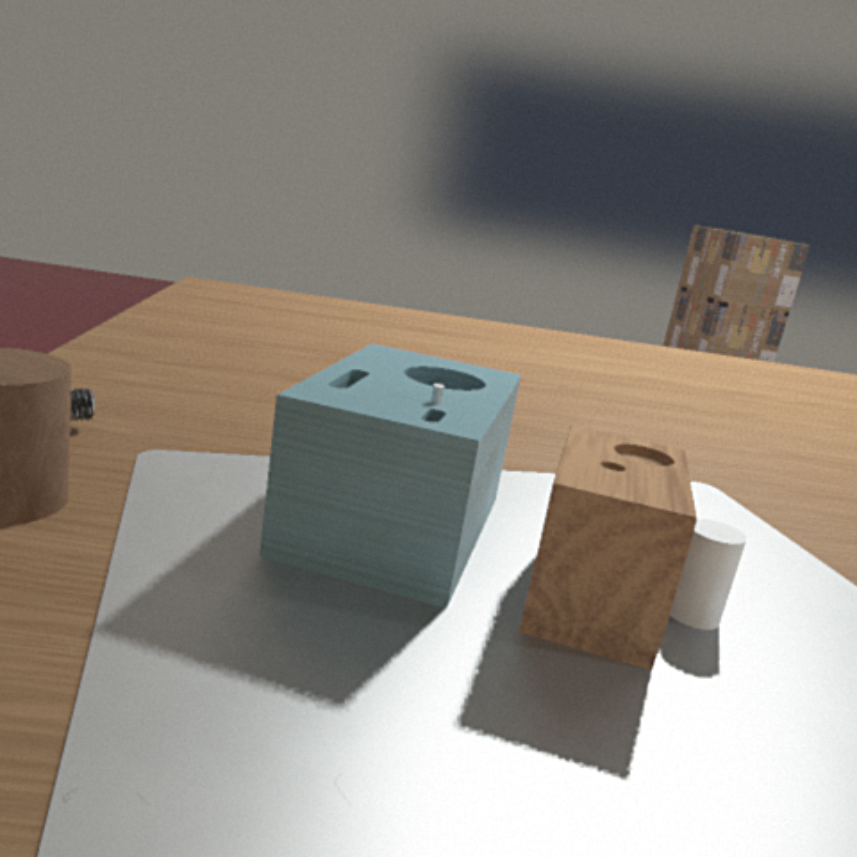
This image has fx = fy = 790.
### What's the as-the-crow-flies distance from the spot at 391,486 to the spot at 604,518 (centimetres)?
8.5 cm

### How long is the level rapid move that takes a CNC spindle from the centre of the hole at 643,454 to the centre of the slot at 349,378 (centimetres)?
13.8 cm

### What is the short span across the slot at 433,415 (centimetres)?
0.8 cm

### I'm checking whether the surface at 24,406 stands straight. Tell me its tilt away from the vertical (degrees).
0°

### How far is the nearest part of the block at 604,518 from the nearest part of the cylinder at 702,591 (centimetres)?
0.6 cm

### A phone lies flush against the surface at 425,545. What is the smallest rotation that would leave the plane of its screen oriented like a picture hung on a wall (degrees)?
0°

